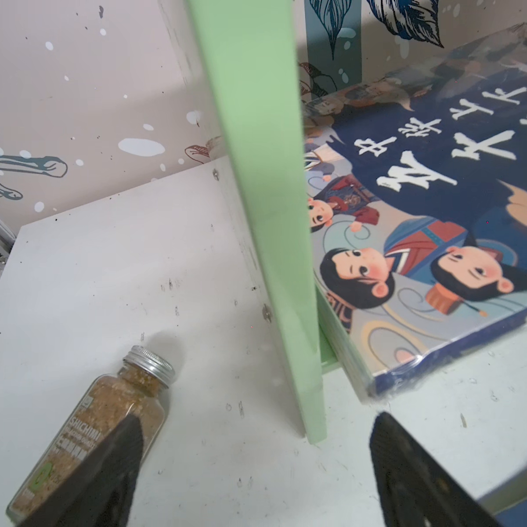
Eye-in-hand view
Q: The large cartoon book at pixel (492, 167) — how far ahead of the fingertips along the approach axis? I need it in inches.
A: 2.9 inches.
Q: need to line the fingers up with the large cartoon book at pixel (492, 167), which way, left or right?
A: Right.
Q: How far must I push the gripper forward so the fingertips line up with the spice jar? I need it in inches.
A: 3.5 inches.
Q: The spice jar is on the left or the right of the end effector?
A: Left.
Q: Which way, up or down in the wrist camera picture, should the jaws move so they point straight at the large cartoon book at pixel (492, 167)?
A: Up.
